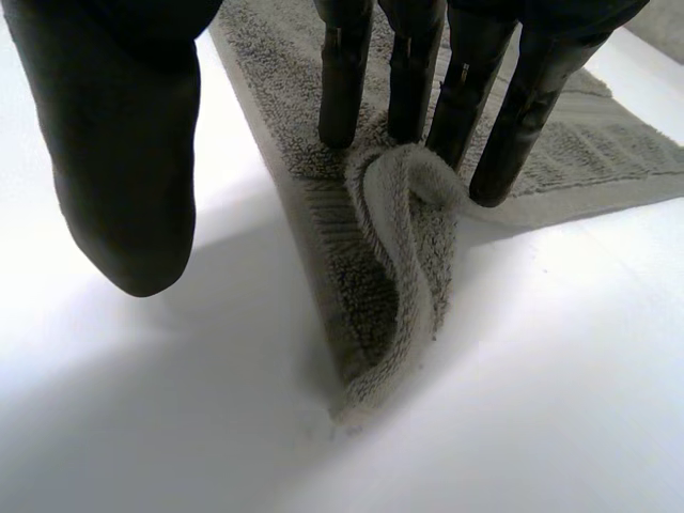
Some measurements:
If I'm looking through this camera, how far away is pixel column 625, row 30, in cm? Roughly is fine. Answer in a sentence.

The distance between the lens and pixel column 625, row 30 is 60 centimetres.

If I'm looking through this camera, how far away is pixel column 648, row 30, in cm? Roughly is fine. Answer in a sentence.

The distance between the lens and pixel column 648, row 30 is 59 centimetres.

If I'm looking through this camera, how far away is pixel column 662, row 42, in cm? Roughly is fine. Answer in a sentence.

The distance between the lens and pixel column 662, row 42 is 58 centimetres.

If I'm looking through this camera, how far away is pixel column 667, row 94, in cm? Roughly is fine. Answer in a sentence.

The distance between the lens and pixel column 667, row 94 is 48 centimetres.

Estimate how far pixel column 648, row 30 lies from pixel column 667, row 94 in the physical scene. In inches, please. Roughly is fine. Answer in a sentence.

The straight-line distance between pixel column 667, row 94 and pixel column 648, row 30 is 7 inches.

